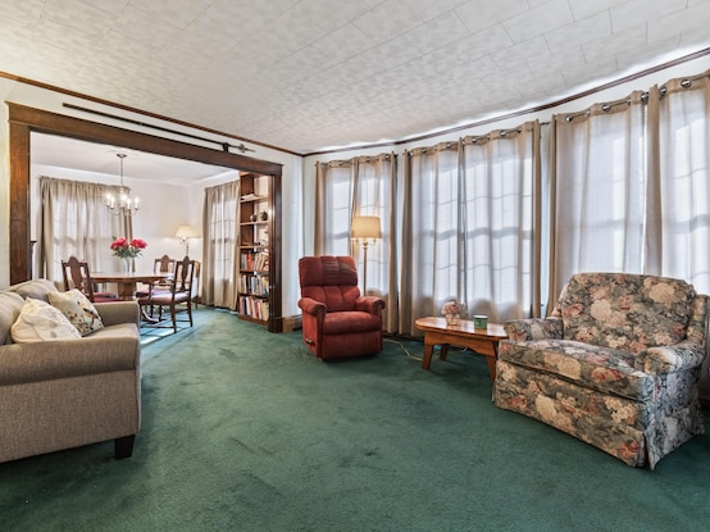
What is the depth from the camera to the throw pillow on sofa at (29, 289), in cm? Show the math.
Opposite edges: (10, 286), (56, 291)
Real span across the view: about 33.3 cm
Apparent span = sqrt((56 - 10)^2 + (291 - 286)^2) = 46 px
Focal length: about 360 px
Distance = focal length * real span / apparent span = 360 * 33.3 / 46 = 260.6 cm
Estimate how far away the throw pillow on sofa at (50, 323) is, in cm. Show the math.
Opposite edges: (11, 338), (80, 333)
Real span across the view: about 35.6 cm
Apparent span = sqrt((80 - 11)^2 + (338 - 333)^2) = 69 px
Distance = focal length * real span / apparent span = 360 * 35.6 / 69 = 185.7 cm
